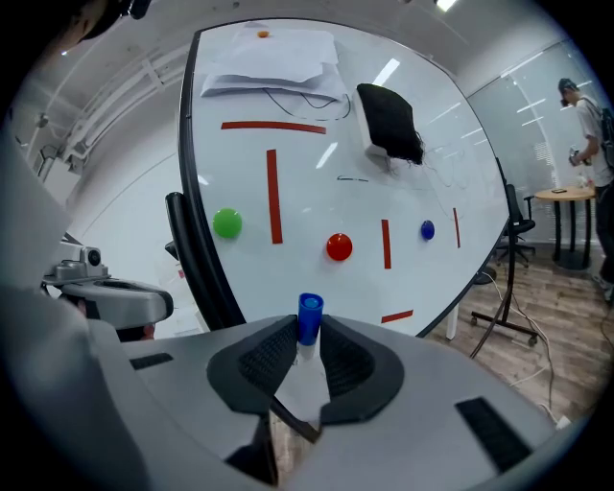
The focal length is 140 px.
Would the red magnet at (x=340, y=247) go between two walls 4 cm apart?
Yes
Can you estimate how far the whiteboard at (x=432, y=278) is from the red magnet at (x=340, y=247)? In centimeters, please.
18.6 cm
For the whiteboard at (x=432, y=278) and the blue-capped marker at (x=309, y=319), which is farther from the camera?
The whiteboard
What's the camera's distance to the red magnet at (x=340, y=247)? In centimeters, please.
15.5 cm
